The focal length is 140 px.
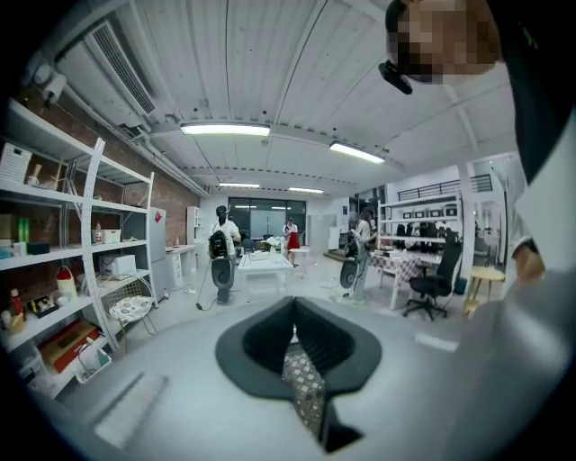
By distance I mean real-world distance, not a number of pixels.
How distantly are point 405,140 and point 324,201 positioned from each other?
129.06 inches

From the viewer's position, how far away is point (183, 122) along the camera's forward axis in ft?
4.658

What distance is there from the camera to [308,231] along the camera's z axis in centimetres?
514.1

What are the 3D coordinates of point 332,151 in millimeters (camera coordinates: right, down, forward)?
(901, -1697, 2626)

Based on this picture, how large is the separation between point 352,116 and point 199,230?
5.140 metres

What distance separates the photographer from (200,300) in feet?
6.113

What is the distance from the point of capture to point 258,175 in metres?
3.668

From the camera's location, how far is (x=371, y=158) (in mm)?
2092

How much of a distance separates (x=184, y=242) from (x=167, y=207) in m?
1.375

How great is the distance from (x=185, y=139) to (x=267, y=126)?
1730 mm

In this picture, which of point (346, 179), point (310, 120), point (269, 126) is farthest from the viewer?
point (346, 179)

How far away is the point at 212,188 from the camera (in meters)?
4.340

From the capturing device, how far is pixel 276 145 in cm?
245.9

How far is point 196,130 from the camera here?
1.312 meters

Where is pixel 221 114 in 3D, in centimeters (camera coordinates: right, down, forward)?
(-101.5, -170.3, 151.2)

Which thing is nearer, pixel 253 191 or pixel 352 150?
pixel 352 150

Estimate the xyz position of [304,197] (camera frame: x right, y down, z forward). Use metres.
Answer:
(0.501, -1.178, 4.808)

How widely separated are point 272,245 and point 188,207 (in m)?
3.783

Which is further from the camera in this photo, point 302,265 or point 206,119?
point 302,265

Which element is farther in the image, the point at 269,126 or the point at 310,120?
the point at 310,120

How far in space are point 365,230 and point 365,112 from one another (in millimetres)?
1750

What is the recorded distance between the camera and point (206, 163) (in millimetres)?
2911

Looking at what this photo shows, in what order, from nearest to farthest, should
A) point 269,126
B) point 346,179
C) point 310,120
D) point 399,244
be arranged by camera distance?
point 269,126
point 310,120
point 399,244
point 346,179
